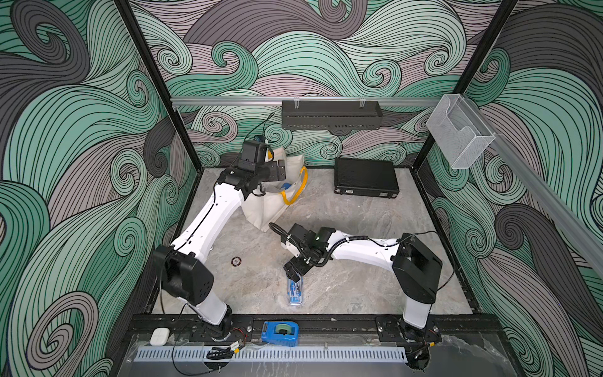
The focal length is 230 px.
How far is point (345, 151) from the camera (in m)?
1.216
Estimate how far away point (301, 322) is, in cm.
77.5
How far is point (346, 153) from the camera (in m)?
1.221
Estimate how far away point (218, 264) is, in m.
0.898
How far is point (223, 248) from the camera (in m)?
0.942
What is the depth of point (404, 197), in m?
1.110
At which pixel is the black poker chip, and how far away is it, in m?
(236, 261), 0.900 m
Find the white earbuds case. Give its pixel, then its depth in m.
(160, 336), 0.721 m
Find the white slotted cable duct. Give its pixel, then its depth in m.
(141, 355), 0.709 m
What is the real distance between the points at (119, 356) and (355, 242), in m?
0.811
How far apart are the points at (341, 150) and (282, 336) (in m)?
0.871
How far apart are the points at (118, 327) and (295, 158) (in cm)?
83.6
